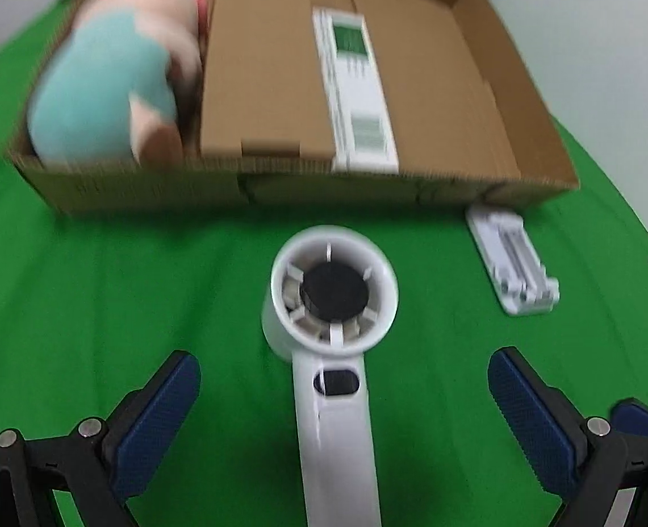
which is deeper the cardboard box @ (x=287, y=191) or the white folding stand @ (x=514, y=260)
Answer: In this photo, of the cardboard box @ (x=287, y=191) and the white folding stand @ (x=514, y=260), the more distant one is the white folding stand.
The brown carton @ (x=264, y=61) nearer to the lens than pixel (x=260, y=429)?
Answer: No
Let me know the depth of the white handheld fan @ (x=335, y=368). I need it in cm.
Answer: The distance from the camera to the white handheld fan @ (x=335, y=368) is 15.3 centimeters.
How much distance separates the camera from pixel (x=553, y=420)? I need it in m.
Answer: Along the camera's viewing axis, pixel (x=553, y=420) is 0.064 meters out.
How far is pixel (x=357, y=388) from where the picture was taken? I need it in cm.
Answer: Looking through the camera, pixel (x=357, y=388) is about 15.3 centimeters away.
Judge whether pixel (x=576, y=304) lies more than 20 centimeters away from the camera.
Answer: Yes
